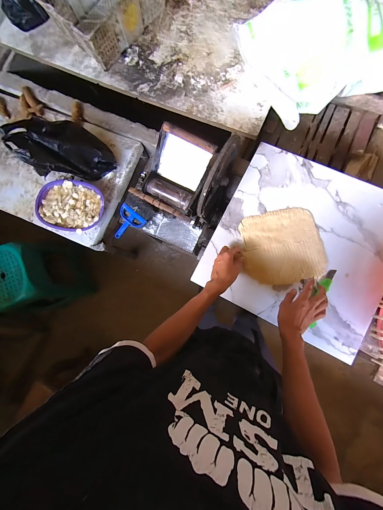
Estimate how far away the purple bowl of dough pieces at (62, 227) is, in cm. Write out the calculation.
Edges: (34, 206), (104, 206)
Actual size ~ 30.8 cm
Size in pixels = 104 - 34 = 70 px
Focal length ~ 210 px
Depth = focal length * actual size / size in pixels = 210 * 30.8 / 70 = 92.4 cm
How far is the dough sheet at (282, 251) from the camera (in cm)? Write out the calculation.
Edges: (242, 252), (326, 252)
Actual size ~ 24.8 cm
Size in pixels = 326 - 242 = 84 px
Depth = focal length * actual size / size in pixels = 210 * 24.8 / 84 = 62.0 cm
